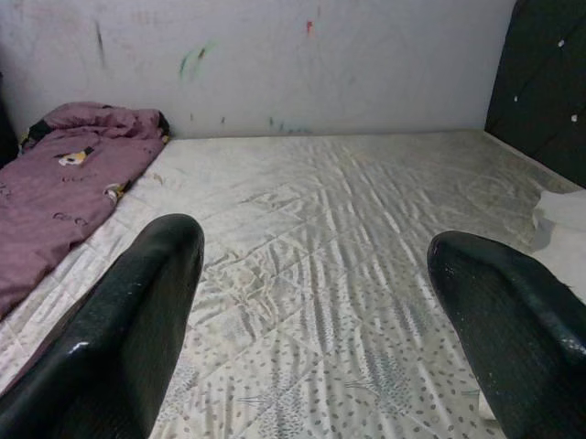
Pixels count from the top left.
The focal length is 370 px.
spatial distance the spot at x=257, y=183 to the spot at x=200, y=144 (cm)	40.1
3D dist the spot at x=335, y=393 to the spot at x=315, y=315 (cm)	14.6
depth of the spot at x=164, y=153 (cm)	128.2
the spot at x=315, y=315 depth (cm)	61.7
